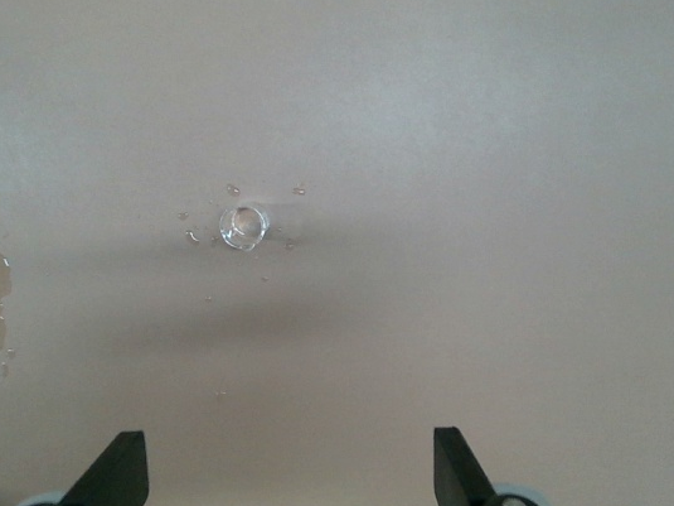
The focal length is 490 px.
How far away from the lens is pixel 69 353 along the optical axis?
0.63 metres

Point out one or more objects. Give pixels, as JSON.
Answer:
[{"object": "glass", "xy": [243, 226]}]

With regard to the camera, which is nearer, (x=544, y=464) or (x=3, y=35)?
(x=3, y=35)

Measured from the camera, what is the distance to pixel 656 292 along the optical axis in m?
0.62

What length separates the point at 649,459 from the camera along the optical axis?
66.3 centimetres

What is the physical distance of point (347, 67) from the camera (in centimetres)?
57.0

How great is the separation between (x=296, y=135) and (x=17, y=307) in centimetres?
42.4

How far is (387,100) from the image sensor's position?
1.893 feet

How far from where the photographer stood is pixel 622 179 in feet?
1.96

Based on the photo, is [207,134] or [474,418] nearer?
[207,134]

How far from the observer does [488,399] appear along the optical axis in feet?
2.12

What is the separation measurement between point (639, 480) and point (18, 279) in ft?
2.85

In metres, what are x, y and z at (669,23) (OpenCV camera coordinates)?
(0.379, -0.262, 0.565)

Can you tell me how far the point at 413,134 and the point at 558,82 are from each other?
178mm

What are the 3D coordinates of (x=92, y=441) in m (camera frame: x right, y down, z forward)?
(-0.334, 0.257, 0.649)

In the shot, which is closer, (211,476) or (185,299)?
(185,299)

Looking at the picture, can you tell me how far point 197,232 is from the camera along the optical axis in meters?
0.60

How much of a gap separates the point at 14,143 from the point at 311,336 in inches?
17.16
